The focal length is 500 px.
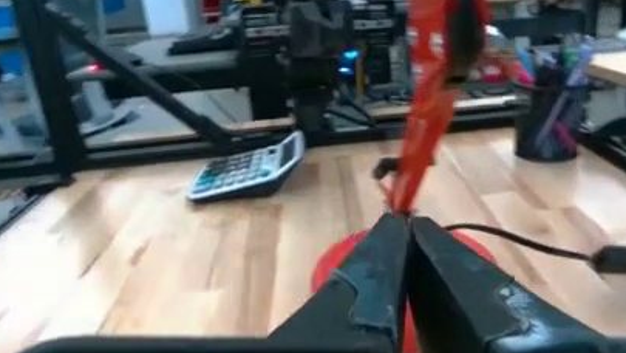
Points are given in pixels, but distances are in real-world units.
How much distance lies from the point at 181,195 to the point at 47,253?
16.7cm

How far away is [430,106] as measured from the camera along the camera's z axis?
0.624ft

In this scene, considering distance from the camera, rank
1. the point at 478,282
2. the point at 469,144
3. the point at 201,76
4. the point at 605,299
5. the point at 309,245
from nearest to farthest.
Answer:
the point at 478,282
the point at 605,299
the point at 309,245
the point at 469,144
the point at 201,76

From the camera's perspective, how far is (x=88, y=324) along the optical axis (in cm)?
44.0

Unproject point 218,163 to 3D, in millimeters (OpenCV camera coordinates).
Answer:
(-134, -20, 736)

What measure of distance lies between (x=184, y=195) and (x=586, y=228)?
0.482 metres

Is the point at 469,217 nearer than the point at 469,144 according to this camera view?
Yes

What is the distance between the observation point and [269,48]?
1.970 feet

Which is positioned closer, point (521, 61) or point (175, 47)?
point (521, 61)

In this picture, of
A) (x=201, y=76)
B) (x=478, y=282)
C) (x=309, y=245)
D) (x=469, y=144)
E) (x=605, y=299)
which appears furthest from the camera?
(x=201, y=76)

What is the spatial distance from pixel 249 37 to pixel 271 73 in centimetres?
57.4

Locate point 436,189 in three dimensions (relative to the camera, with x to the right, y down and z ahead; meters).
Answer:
(0.149, 0.016, 0.590)

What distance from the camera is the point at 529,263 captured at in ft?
1.397

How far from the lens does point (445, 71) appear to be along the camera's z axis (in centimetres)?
16.3

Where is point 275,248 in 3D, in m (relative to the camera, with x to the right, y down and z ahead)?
(-0.036, 0.072, 0.517)

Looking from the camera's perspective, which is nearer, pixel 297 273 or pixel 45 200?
pixel 297 273

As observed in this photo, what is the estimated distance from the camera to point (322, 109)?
2.556 ft

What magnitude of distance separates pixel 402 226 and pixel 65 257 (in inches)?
21.28

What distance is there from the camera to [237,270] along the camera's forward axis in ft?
1.606

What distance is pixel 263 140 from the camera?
2.654 ft

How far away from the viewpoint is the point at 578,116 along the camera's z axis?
616 millimetres

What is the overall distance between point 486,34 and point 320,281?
0.308 meters

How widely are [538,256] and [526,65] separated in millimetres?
312
